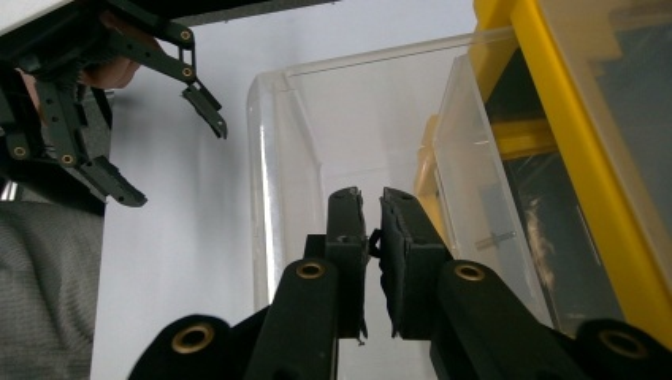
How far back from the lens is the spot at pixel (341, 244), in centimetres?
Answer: 7.8
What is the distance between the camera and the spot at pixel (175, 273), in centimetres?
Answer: 30.7
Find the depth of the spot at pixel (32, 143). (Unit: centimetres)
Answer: 20.1
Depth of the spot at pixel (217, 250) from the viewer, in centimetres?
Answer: 31.2
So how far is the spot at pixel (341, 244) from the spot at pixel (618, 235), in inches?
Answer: 2.7
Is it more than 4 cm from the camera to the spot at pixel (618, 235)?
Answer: yes
